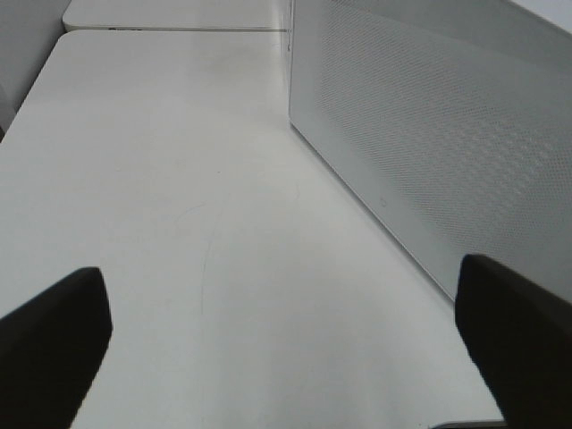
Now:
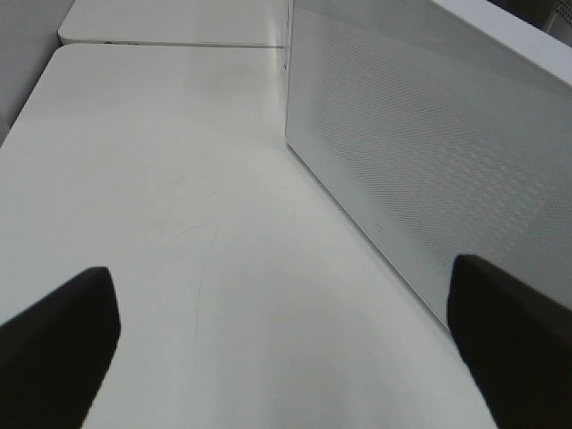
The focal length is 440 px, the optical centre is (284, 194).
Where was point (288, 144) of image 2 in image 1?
[292, 124]
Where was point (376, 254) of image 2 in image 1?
[381, 230]
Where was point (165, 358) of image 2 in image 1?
[172, 331]
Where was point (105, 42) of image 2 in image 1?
[108, 28]
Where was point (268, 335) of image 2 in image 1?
[273, 308]
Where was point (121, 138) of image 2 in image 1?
[125, 120]
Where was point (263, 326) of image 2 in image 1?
[268, 300]
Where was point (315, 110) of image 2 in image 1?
[318, 86]
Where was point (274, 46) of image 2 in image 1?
[278, 30]
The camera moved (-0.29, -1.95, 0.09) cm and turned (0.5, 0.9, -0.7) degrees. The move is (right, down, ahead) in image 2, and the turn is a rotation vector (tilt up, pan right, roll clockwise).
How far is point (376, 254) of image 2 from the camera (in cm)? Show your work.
Match in image 1: (381, 230)
Lens distortion: small
With the camera's turn undone = (381, 230) rotated by (-0.5, -0.9, 0.7) degrees = (373, 235)
Shift in y = 235 - 254 = -19 px
Pixels from centre = 235 - 194 = 41 px
Depth = (focal length * move down - pixels from centre * move ahead) / shift = (440 * (-1.95) - 41 * 0.09) / (-19) = (-858 - 3.69) / (-19) = -861.69 / (-19) = 45.4 cm
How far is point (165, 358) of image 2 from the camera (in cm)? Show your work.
Match in image 1: (172, 331)
Lens distortion: small
With the camera's turn undone = (172, 331) rotated by (-0.5, -0.9, 0.7) degrees = (163, 334)
Shift in y = 334 - 358 = -24 px
Pixels from centre = 334 - 194 = 140 px
Depth = (focal length * move down - pixels from centre * move ahead) / shift = (440 * (-1.95) - 140 * 0.09) / (-24) = (-858 - 12.6) / (-24) = -870.6 / (-24) = 36.3 cm
